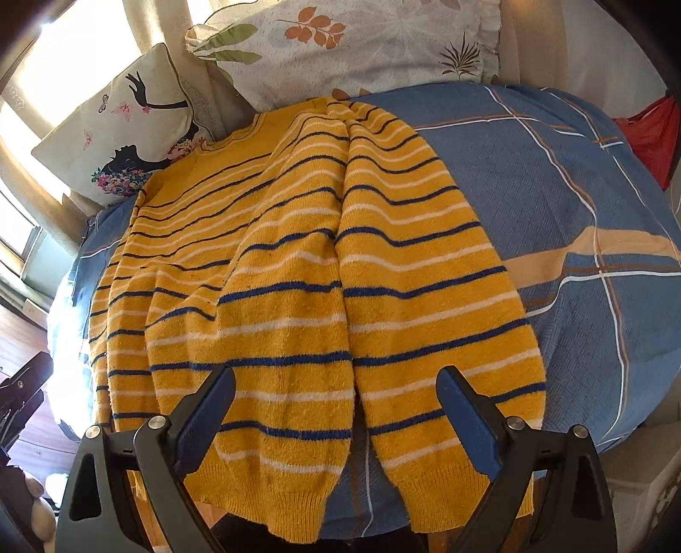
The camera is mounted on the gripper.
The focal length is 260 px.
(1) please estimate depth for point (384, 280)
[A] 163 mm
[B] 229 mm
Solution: A
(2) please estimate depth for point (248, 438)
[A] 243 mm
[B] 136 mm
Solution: B
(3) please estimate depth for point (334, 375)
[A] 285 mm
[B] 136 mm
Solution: B
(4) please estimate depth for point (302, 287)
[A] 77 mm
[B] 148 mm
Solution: B
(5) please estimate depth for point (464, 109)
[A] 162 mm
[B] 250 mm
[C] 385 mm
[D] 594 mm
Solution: B
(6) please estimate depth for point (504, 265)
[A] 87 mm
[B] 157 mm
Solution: B
